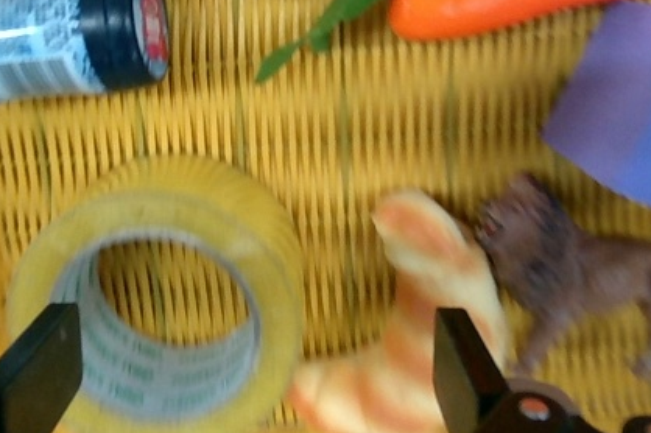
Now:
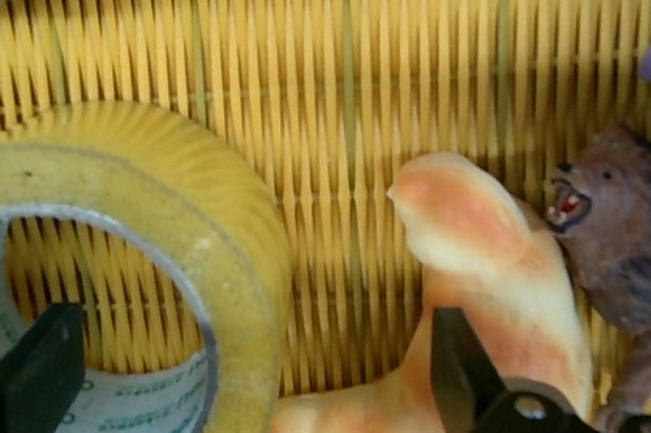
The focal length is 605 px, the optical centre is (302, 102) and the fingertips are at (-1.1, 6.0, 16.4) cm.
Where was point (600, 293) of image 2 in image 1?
[511, 286]
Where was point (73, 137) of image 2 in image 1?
[165, 186]
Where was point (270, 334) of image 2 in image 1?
[295, 315]
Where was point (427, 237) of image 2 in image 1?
[398, 250]
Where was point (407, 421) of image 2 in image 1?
[385, 372]
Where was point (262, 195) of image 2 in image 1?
[285, 219]
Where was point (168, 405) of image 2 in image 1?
[219, 365]
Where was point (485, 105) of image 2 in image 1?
[438, 156]
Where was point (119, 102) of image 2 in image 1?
[183, 153]
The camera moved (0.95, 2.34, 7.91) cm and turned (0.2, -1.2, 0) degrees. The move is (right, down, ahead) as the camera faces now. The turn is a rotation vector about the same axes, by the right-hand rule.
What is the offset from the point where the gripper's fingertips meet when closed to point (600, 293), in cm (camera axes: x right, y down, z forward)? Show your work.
Same point in image 1: (511, 286)
Lens distortion: small
Corrected for the turn = (511, 286) rotated by (-0.2, 1.2, 0) degrees = (526, 290)
Parallax in x = 526 - 600 = -74 px
Pixels from centre = 526 - 302 = 224 px
Depth = (focal length · move right - pixels from centre · move ahead) / parallax = (605 · 0.95 - 224 · 7.91) / (-74) = (574.75 - 1771.84) / (-74) = -1197.09 / (-74) = 16.2 cm
Right of the camera = (x - centre x) · depth / focal length = (600 - 302) · 16.2 / 605 = 8.0 cm
Down from the camera = (y - centre y) · depth / focal length = (293 - 102) · 16.2 / 605 = 5.1 cm
From the fingertips = (right, down, depth) - fingertips = (8.0, 5.1, 16.2) - (-1.1, 6.0, 16.4) = (9.1, -0.9, -0.2) cm
If I closed now, would that point be between the fingertips? no
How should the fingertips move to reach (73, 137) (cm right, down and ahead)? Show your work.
Same point in image 1: (165, 186)
Lens distortion: small
Corrected for the turn = (165, 186) rotated by (-0.2, 1.2, 0) degrees = (178, 188)
Parallax in x = 178 - 73 = 105 px
Pixels from centre = 178 - 302 = -124 px
Depth = (focal length · move right - pixels from centre · move ahead) / parallax = (605 · 0.95 - (-124) · 7.91) / 105 = (574.75 - (-980.84)) / 105 = 1555.59 / 105 = 14.8 cm
Right of the camera = (x - centre x) · depth / focal length = (73 - 302) · 14.8 / 605 = -5.6 cm
Down from the camera = (y - centre y) · depth / focal length = (137 - 102) · 14.8 / 605 = 0.9 cm
From the fingertips = (right, down, depth) - fingertips = (-5.6, 0.9, 14.8) - (-1.1, 6.0, 16.4) = (-4.5, -5.1, -1.6) cm
If I closed now, would that point be between the fingertips? no
